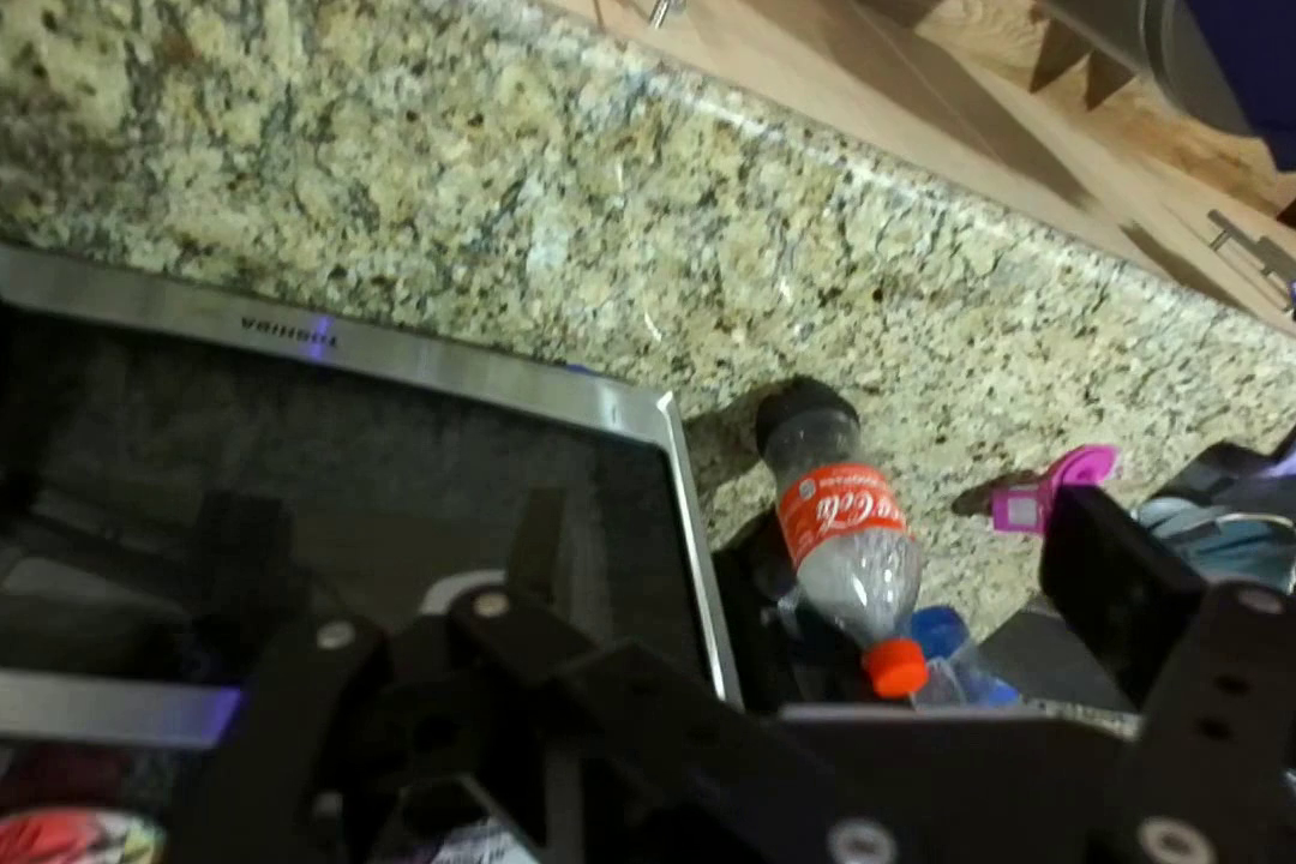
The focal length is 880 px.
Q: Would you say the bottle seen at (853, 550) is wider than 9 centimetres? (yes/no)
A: no
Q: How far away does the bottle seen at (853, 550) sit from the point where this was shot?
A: 49.4 centimetres
